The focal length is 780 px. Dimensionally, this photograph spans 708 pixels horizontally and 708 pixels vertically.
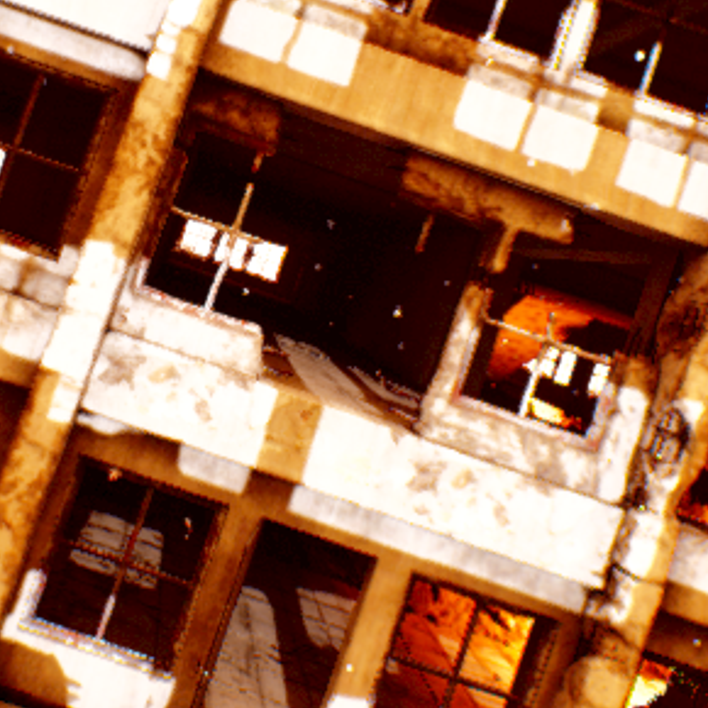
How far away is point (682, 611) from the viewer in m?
7.69

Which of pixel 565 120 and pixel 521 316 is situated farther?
pixel 521 316

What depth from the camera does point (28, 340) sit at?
6.17 m

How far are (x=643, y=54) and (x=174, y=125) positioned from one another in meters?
8.29

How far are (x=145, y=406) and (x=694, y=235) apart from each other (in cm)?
487

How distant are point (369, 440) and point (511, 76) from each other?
3.35 m

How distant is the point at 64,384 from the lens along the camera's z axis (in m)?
6.13

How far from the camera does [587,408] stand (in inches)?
1110

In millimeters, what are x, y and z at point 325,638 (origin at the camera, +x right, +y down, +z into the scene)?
(-455, 3342, 10319)

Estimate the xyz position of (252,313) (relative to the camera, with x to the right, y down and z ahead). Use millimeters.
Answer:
(-2075, -840, 15614)

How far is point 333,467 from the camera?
6.88 m

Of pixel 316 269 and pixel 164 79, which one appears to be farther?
pixel 316 269

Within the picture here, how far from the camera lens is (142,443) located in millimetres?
6634

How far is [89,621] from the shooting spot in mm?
8184

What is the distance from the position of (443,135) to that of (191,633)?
185 inches

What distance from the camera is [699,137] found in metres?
7.28

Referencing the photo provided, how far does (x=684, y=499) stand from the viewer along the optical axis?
601 inches

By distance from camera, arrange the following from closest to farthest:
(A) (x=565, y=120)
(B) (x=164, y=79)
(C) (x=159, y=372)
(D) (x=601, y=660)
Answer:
(B) (x=164, y=79) < (C) (x=159, y=372) < (A) (x=565, y=120) < (D) (x=601, y=660)

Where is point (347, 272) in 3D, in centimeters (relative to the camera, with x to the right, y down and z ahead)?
(-25, -217, 2036)

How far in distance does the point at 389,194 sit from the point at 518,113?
5.24m

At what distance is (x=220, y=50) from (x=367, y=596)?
4796 mm

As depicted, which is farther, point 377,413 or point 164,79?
point 377,413

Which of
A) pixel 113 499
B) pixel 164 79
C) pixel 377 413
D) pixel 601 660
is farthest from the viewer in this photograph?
pixel 113 499
